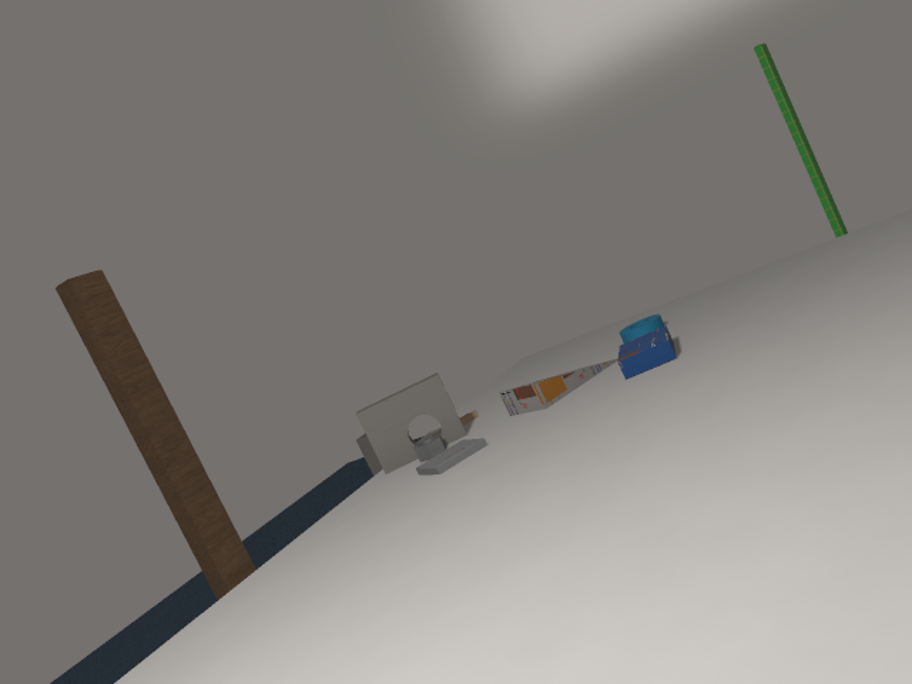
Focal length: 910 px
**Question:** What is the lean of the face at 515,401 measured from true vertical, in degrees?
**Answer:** 0°.

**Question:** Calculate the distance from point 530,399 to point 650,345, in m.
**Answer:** 0.18 m.

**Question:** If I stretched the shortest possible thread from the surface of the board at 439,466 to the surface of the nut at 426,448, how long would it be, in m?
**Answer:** 0.04 m.

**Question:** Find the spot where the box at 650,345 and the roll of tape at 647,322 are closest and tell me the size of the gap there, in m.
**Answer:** 0.12 m.

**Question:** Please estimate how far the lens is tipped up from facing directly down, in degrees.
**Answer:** 85°.

